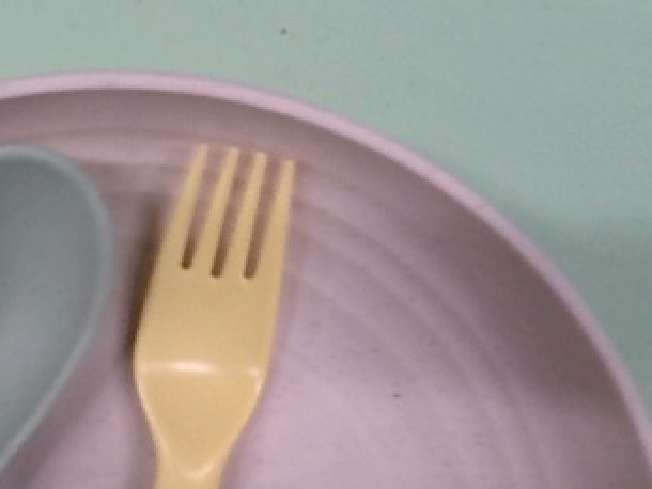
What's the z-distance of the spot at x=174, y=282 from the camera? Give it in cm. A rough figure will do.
14
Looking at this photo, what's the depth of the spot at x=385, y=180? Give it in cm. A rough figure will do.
16
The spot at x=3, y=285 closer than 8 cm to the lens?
No
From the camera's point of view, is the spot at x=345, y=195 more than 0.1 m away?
Yes
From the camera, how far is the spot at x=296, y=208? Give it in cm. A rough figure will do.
16
